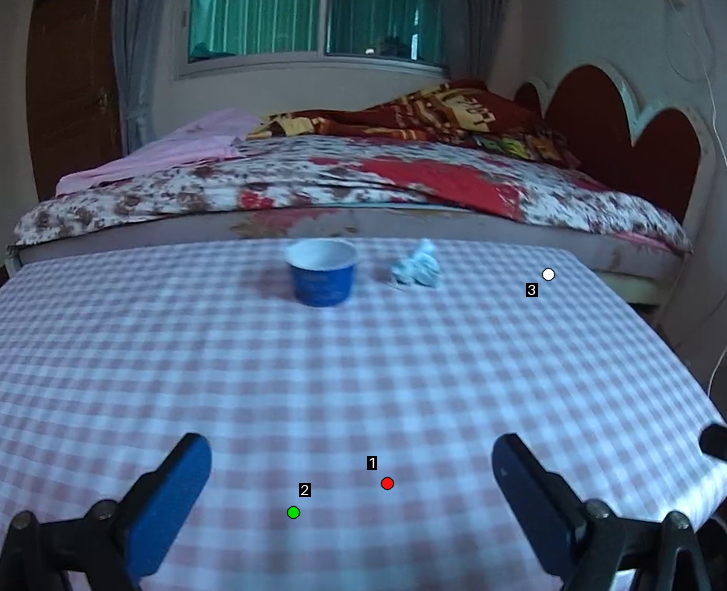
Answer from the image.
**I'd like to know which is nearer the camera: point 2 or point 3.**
Point 2

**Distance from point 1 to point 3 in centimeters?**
43.3 cm

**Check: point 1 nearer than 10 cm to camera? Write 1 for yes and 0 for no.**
0

